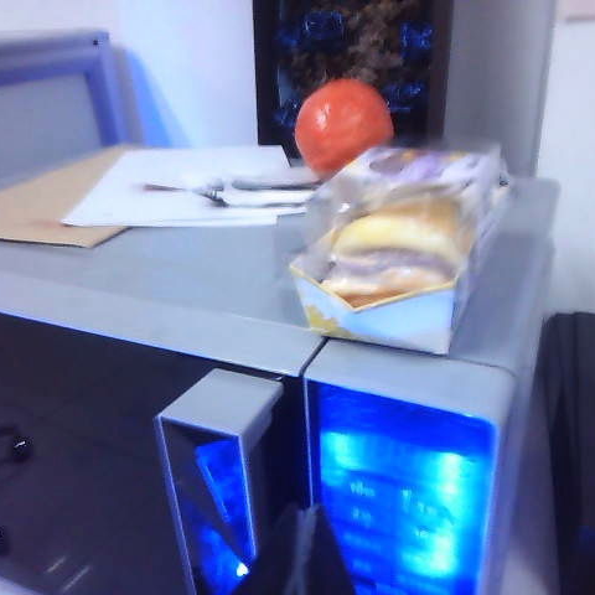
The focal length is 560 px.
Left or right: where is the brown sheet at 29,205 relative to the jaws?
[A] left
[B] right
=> A
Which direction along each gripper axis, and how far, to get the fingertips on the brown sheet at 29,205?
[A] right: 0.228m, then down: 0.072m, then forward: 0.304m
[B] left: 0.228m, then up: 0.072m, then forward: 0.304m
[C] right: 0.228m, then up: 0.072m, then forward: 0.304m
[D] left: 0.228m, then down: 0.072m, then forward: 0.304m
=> D
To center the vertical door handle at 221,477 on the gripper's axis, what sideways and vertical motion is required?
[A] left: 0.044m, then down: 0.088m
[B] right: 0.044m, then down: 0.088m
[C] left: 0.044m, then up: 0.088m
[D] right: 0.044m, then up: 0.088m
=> A
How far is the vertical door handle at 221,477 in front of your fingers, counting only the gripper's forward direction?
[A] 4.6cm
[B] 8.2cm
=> B
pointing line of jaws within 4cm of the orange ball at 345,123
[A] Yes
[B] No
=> A
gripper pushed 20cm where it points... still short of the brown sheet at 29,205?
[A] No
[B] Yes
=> B
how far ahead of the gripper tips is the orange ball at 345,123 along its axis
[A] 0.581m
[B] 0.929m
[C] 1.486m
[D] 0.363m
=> D
